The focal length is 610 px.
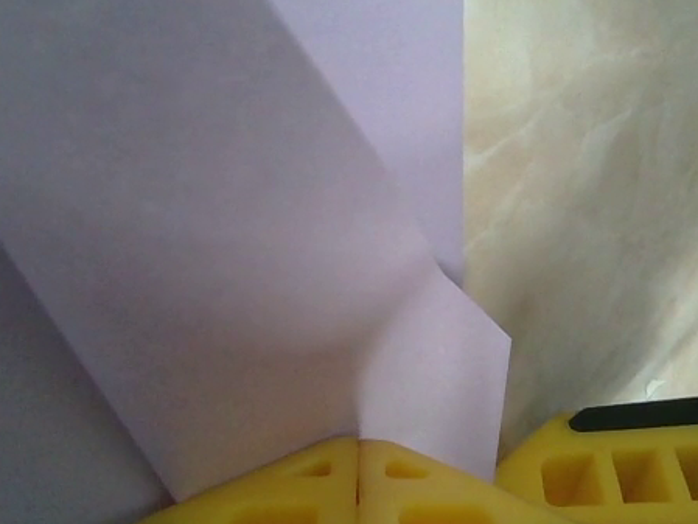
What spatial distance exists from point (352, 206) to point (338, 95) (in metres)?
0.015

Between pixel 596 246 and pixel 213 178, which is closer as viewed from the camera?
pixel 213 178

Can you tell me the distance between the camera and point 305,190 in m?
0.075

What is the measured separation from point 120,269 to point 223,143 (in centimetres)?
1.7

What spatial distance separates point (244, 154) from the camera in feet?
0.221

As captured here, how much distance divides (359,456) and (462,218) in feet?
0.132

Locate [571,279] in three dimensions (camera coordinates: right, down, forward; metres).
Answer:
(0.048, 0.004, 0.132)

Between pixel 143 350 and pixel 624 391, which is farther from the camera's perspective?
pixel 624 391

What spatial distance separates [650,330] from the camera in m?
0.176

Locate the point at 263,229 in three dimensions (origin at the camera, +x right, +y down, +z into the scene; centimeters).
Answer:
(-1.0, -0.4, 7.2)

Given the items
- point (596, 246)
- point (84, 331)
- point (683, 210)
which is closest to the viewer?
point (84, 331)

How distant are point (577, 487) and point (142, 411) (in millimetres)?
92

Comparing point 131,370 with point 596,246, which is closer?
point 131,370

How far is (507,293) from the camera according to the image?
0.376ft

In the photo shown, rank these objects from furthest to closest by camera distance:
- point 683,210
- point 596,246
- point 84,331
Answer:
point 683,210
point 596,246
point 84,331

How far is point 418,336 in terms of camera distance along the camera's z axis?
99mm

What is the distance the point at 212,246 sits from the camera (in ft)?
0.222

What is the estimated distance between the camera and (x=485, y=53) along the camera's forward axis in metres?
0.091

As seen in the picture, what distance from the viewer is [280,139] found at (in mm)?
70

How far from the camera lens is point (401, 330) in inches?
3.74

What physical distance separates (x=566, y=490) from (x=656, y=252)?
0.243ft

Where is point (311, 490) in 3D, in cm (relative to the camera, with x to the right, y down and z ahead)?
(-0.5, 2.8, 7.5)

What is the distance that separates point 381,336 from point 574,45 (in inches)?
2.48
